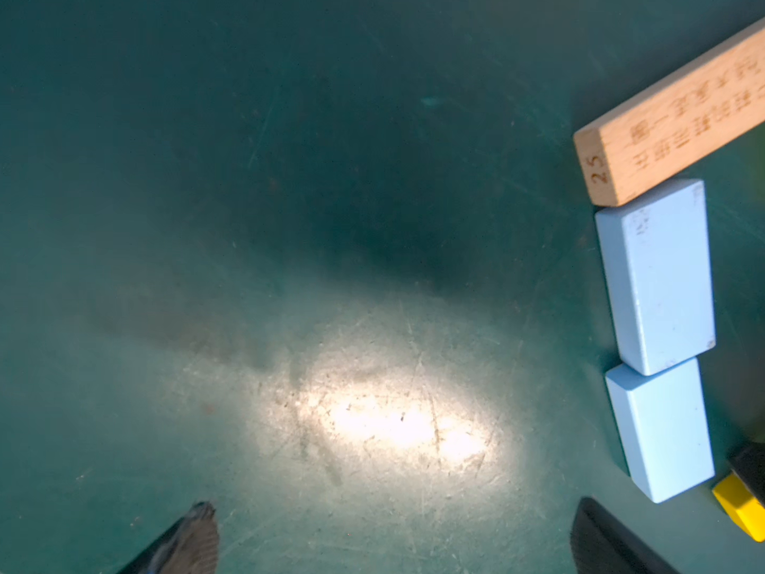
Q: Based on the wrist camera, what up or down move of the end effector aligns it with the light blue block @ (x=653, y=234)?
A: Roughly 2.0 inches up.
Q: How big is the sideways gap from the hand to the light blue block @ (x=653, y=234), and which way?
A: Probably 3.3 inches to the right.
